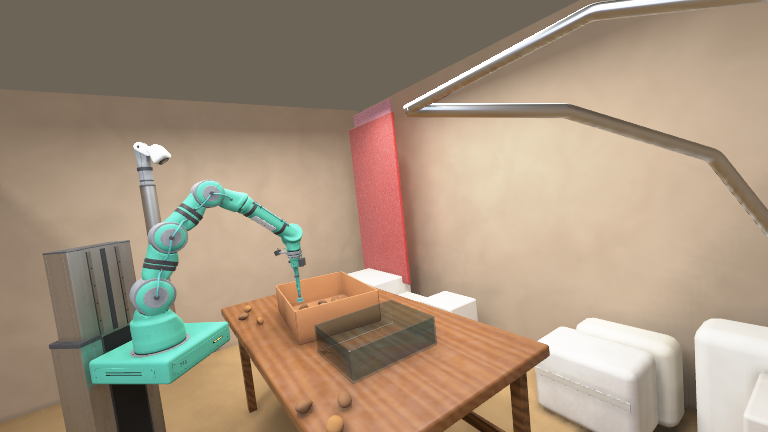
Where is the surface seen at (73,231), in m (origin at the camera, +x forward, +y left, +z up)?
(2.536, 2.410, -0.120)

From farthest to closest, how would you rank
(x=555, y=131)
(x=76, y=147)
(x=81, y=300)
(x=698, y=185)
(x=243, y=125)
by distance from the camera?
(x=243, y=125), (x=76, y=147), (x=555, y=131), (x=698, y=185), (x=81, y=300)

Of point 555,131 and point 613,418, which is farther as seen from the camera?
point 555,131

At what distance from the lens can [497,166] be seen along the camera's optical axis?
2.546 metres

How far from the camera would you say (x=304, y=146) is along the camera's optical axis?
11.825 feet

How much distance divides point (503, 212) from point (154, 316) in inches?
89.57

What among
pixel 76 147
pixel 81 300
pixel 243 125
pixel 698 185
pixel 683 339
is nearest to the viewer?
pixel 81 300

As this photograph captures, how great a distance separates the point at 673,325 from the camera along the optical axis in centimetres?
177.9

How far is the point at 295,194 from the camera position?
354.7 cm

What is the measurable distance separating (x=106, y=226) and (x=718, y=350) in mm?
3909

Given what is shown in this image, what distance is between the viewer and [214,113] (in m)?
3.095

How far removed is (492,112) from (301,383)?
1.082 m

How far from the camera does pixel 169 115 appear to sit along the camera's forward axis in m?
2.891

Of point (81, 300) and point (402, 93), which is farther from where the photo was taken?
point (402, 93)

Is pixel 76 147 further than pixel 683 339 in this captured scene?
Yes

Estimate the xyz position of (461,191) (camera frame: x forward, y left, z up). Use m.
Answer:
(2.875, -0.682, 0.216)

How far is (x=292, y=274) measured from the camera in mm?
3531

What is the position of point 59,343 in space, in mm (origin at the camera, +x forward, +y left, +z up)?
(1054, 1047, -411)

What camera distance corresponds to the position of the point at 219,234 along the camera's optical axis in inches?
122.92

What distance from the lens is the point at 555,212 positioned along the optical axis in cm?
222.4

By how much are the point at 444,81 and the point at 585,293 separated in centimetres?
200.1

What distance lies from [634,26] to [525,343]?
176.9 centimetres

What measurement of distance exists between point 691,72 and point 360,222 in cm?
279.4
